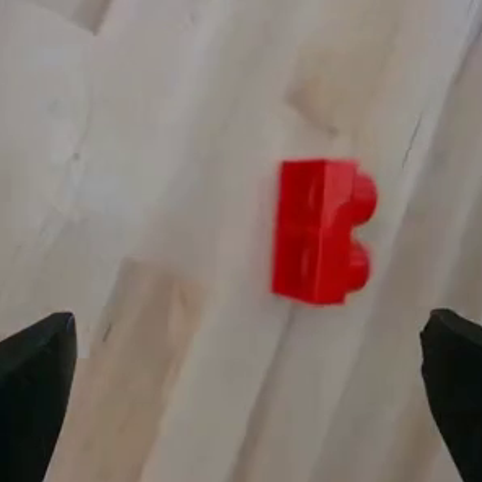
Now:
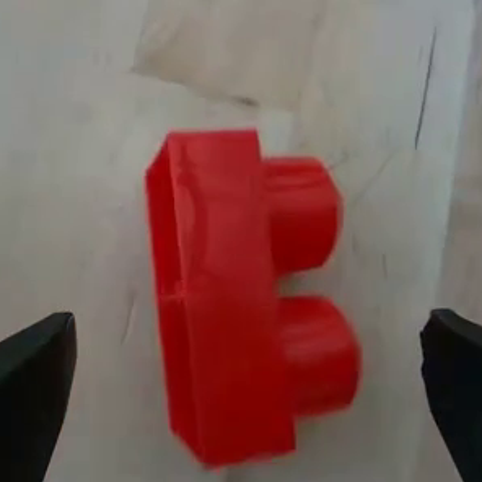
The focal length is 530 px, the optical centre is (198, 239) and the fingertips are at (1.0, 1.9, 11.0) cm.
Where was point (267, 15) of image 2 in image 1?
[352, 83]
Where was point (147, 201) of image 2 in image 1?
[280, 177]
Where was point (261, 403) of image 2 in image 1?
[337, 281]
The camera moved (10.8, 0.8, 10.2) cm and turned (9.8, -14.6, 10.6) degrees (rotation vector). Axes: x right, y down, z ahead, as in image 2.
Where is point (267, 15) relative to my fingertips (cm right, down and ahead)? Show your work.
Same point in image 1: (352, 83)
Lens distortion: small
With the camera's turn undone = (352, 83) rotated by (-9.8, 14.6, -10.6) degrees = (476, 126)
Parallax in x = 476 - 267 = 209 px
Pixels from centre = 476 - 198 = 278 px
Depth = (focal length · move right - pixels from centre · move ahead) / parallax = (530 · 10.8 - 278 · 10.2) / 209 = (5724 - 2835.6) / 209 = 2888.4 / 209 = 13.8 cm
Right of the camera = (x - centre x) · depth / focal length = (267 - 198) · 13.8 / 530 = 1.8 cm
Down from the camera = (y - centre y) · depth / focal length = (15 - 239) · 13.8 / 530 = -5.8 cm
Offset = (right, down, depth) - fingertips = (1.8, -5.8, 13.8) - (1.0, 1.9, 11.0) = (0.8, -7.7, 2.8) cm
Between the fingers? no
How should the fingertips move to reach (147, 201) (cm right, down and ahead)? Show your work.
Same point in image 1: (280, 177)
Lens distortion: small
With the camera's turn undone = (280, 177) rotated by (-9.8, 14.6, -10.6) degrees = (420, 239)
Parallax in x = 420 - 147 = 273 px
Pixels from centre = 420 - 198 = 222 px
Depth = (focal length · move right - pixels from centre · move ahead) / parallax = (530 · 10.8 - 222 · 10.2) / 273 = (5724 - 2264.4) / 273 = 3459.6 / 273 = 12.7 cm
Right of the camera = (x - centre x) · depth / focal length = (147 - 198) · 12.7 / 530 = -1.2 cm
Down from the camera = (y - centre y) · depth / focal length = (201 - 239) · 12.7 / 530 = -0.9 cm
Offset = (right, down, depth) - fingertips = (-1.2, -0.9, 12.7) - (1.0, 1.9, 11.0) = (-2.2, -2.8, 1.7) cm
Between the fingers? no
